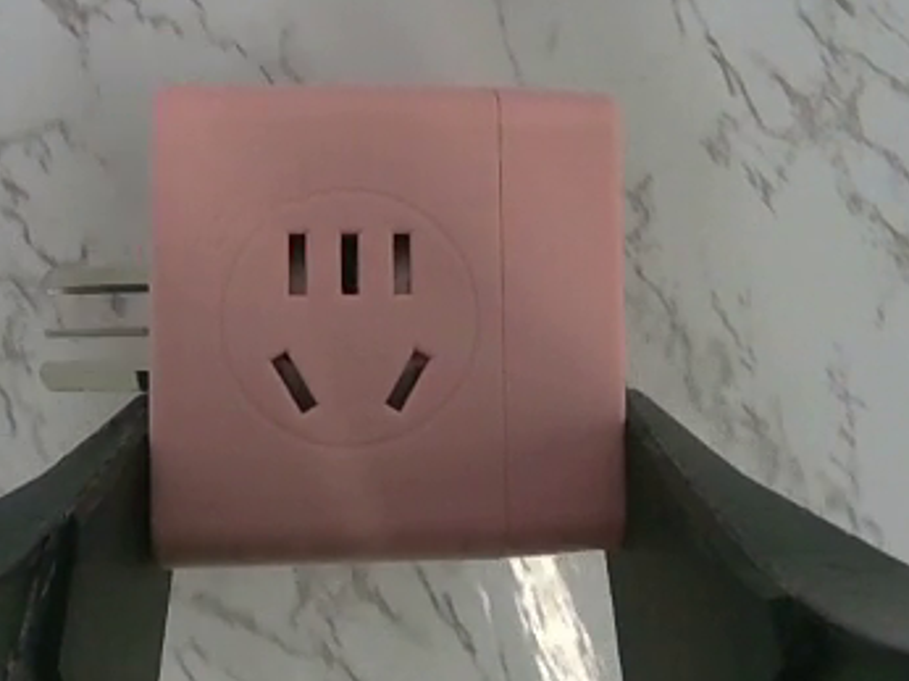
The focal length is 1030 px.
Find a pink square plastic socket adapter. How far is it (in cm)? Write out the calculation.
Position in the image: (390, 364)
Opposite edges: (153, 326), (623, 326)
Apparent size = 623 - 153 = 470 px
True size ≈ 5.8 cm
Distance = focal length · true size / apparent size = 1030 · 5.8 / 470 = 12.7 cm
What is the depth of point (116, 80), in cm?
18.1
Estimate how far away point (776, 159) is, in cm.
20.2
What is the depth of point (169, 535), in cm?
12.2
